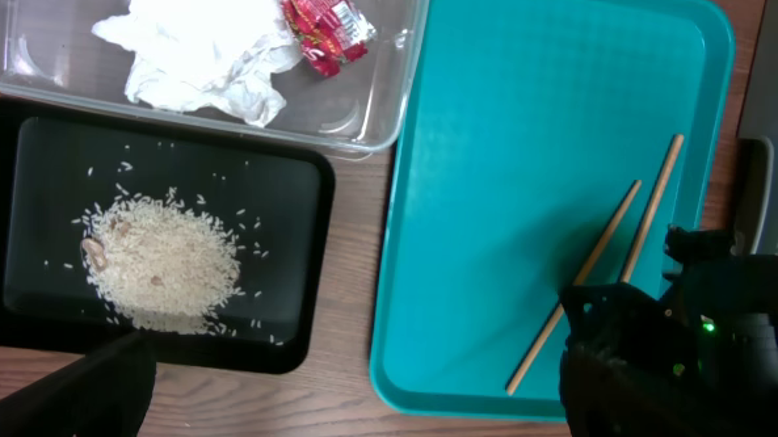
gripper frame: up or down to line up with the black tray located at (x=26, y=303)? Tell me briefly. It's down in the gripper's frame.
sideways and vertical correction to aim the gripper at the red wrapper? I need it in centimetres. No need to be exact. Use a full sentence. Lining the jaws up with the red wrapper requires a translation of 2 centimetres left and 5 centimetres up.
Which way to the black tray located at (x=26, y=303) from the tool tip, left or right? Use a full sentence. The lateral correction needed for the black tray is to the left.
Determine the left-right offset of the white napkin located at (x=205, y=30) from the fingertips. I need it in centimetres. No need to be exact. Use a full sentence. The lateral move that lines the hand up with the white napkin is 12 centimetres left.
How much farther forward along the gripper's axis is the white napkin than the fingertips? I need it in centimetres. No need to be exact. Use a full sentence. Along the tool axis, the white napkin sits beyond the tool tip by 29 centimetres.
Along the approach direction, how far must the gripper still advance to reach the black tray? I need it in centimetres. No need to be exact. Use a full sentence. Moving straight along its axis, the tool tip reaches the level of the black tray after 22 centimetres.
